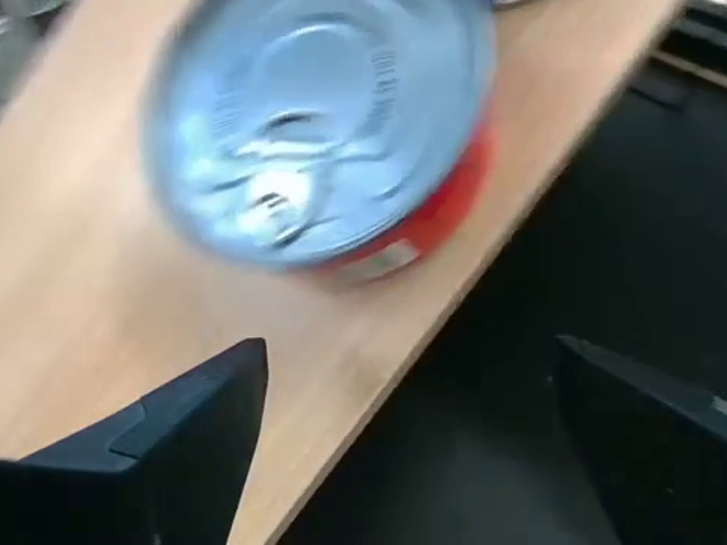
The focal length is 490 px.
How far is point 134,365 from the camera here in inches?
6.00

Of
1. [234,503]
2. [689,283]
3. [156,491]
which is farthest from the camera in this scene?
[689,283]

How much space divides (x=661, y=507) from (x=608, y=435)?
0.014 meters

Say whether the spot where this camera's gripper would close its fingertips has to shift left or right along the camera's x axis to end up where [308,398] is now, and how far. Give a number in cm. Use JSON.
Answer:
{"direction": "left", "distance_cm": 2.7}

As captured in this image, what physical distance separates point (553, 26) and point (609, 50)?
0.016 m

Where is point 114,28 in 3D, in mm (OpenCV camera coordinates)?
(-93, -91, 182)

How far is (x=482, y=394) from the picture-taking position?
0.255m

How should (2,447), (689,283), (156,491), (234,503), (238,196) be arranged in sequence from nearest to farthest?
(156,491)
(234,503)
(238,196)
(2,447)
(689,283)

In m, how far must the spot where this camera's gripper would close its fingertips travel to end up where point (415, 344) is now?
0.016

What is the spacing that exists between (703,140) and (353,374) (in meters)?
0.227

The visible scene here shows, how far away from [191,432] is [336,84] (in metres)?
0.079

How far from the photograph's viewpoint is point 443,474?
0.254 m

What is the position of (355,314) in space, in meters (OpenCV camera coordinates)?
(-0.002, 0.011, 0.132)

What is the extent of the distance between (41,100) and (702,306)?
0.979 ft

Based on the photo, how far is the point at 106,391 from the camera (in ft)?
0.505

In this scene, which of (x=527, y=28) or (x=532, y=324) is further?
(x=532, y=324)

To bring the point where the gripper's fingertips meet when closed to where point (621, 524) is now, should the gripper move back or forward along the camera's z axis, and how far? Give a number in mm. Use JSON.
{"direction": "back", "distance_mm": 28}

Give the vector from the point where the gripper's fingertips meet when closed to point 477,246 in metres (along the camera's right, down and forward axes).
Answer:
(0.017, -0.026, 0.016)

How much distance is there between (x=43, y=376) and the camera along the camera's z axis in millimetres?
163

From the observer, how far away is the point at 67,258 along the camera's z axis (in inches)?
6.66

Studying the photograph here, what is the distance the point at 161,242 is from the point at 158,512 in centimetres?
11.2

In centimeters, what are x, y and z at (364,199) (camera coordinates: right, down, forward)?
(0.0, -1.5, 10.4)

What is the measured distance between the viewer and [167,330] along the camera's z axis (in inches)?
5.94

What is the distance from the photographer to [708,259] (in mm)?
232

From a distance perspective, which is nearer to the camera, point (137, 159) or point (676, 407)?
point (676, 407)

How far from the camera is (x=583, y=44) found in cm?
12.7

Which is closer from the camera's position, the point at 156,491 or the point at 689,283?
the point at 156,491
